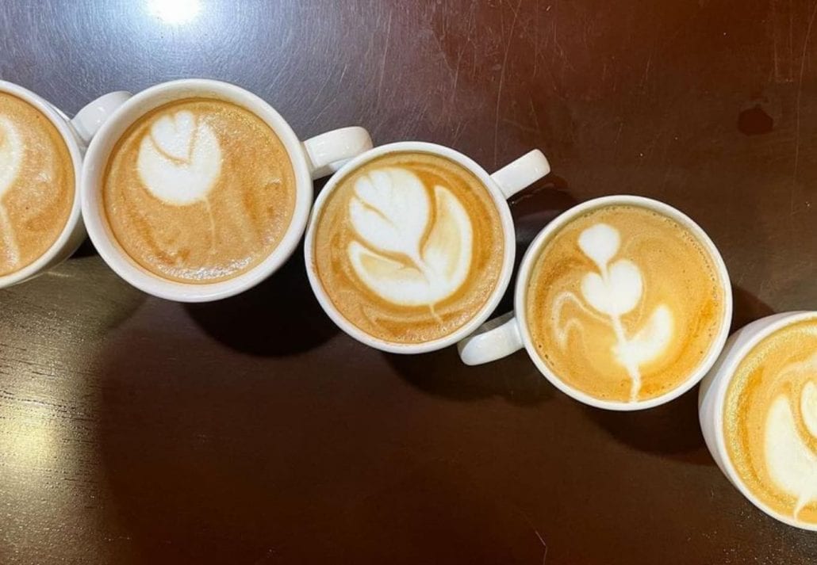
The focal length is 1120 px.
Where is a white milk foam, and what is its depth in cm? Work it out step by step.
Pixel: (616, 304)
Endpoints: (584, 230), (637, 398)
Apparent size = sqrt((637 - 584)^2 + (398 - 230)^2) = 176 px
Physical size ≈ 7.2 cm
Distance = focal length * physical size / apparent size = 1120 * 7.2 / 176 = 45.8 cm
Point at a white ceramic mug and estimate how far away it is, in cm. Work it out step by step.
Pixel: (300, 158)
Endpoints: (84, 216), (371, 140)
Apparent size = sqrt((371 - 84)^2 + (216 - 140)^2) = 297 px
Physical size ≈ 11.6 cm
Distance = focal length * physical size / apparent size = 1120 * 11.6 / 297 = 43.7 cm
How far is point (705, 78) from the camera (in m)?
0.50
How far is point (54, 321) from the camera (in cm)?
49.4
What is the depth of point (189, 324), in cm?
49.4
